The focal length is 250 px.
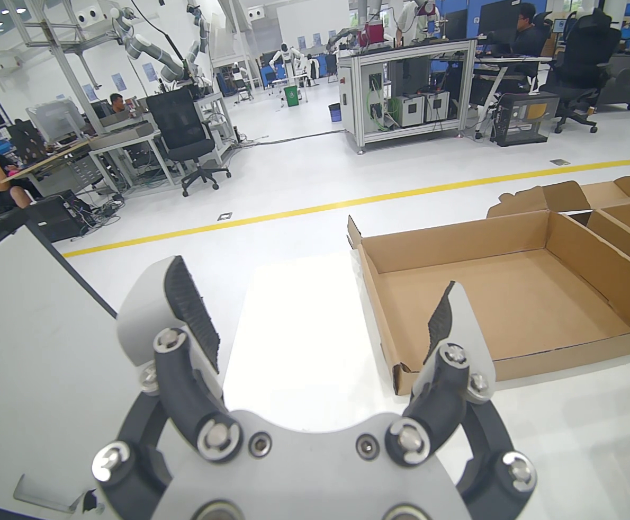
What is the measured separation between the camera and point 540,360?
234mm

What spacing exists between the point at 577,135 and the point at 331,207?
2.78 m

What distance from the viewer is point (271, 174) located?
2.98m

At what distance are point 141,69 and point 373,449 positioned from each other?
5011mm

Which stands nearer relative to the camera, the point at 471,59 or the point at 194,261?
the point at 194,261

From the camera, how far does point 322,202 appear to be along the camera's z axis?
225.0cm

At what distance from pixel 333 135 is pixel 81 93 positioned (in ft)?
11.51

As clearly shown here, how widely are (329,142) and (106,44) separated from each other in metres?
3.45

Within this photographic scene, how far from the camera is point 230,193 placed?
2767mm

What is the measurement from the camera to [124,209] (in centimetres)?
293.7

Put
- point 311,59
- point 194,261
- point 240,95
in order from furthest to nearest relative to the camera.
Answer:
point 240,95 > point 311,59 > point 194,261

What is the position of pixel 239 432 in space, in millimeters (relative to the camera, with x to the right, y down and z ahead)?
(-19, 43, 60)

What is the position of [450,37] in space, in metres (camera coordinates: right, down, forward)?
(1.523, -2.503, 2.735)

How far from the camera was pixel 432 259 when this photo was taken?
42.1 cm

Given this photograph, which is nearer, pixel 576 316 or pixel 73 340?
pixel 576 316

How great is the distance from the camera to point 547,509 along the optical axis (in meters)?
0.18

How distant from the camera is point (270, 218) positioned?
7.030ft

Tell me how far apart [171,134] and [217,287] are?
2297mm

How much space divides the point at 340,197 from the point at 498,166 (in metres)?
1.43

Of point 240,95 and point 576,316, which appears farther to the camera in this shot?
point 240,95

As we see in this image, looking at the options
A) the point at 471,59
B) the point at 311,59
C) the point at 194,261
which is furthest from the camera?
the point at 311,59

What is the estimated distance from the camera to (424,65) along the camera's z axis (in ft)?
9.99

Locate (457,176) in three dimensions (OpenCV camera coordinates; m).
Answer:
(1.253, -0.738, 2.213)
